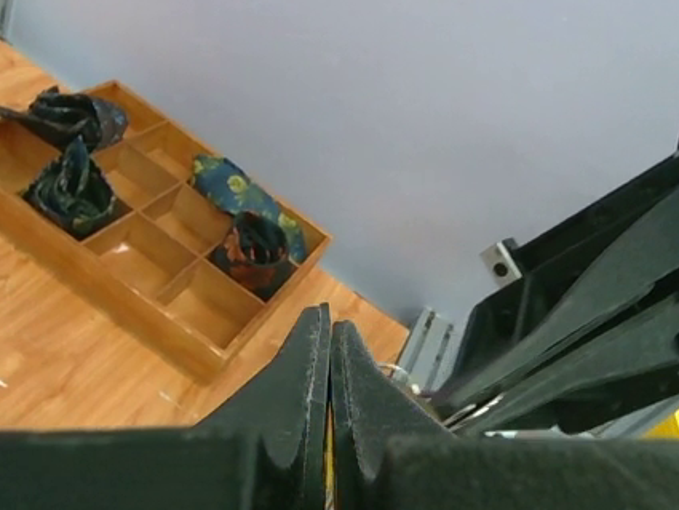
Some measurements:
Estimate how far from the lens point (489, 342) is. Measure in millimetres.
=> The depth is 218 millimetres.
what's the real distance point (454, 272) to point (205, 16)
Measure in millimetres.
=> It comes to 448 millimetres.
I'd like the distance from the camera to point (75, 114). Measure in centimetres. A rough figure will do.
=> Depth: 66 centimetres.
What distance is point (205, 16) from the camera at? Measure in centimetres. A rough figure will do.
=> Looks like 77 centimetres.
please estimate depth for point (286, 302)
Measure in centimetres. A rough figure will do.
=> About 73 centimetres from the camera.
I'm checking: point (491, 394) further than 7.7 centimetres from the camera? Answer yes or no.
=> yes
